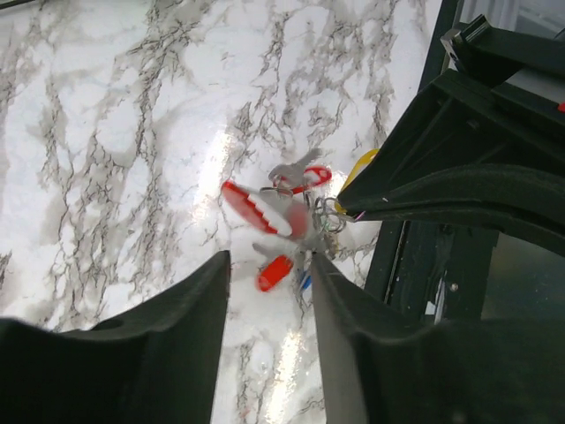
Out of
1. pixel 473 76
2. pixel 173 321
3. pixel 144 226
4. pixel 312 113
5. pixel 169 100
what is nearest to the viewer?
pixel 173 321

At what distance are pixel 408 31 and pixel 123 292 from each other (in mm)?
508

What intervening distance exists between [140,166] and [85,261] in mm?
118

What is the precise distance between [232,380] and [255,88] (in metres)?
0.34

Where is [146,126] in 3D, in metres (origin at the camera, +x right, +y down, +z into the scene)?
(-0.160, -0.104, 0.399)

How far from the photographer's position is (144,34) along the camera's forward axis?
1.368 ft

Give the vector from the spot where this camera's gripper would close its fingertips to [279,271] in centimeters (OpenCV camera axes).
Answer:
(0.0, 4.3, 24.0)

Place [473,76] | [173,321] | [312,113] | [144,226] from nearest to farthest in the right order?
[173,321] < [473,76] < [144,226] < [312,113]

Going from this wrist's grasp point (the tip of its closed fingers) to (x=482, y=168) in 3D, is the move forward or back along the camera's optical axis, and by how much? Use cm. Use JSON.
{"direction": "back", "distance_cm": 2.9}

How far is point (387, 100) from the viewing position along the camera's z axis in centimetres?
46.6

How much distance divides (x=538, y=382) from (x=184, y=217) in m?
0.39

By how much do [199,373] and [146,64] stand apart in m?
0.41

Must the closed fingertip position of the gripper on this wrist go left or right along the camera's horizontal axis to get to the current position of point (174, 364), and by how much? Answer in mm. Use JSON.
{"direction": "left", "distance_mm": 17}

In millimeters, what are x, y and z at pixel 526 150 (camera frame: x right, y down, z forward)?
(83, -23, 117)

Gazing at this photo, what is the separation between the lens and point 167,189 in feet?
1.29

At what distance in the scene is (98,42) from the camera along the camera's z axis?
40.5cm

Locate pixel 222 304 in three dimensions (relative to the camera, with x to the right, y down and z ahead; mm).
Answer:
(-23, 33, 129)

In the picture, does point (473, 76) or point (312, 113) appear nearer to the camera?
point (473, 76)

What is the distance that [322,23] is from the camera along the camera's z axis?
1.533 ft

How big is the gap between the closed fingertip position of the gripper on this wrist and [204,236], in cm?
25.6

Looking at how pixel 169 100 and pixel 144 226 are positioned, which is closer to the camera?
pixel 144 226

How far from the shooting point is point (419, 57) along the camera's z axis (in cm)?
48.8

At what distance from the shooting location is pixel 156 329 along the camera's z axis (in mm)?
69

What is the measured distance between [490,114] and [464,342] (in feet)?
0.41

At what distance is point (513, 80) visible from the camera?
0.12 m

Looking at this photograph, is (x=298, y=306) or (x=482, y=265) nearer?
(x=298, y=306)

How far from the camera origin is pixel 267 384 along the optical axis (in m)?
0.38
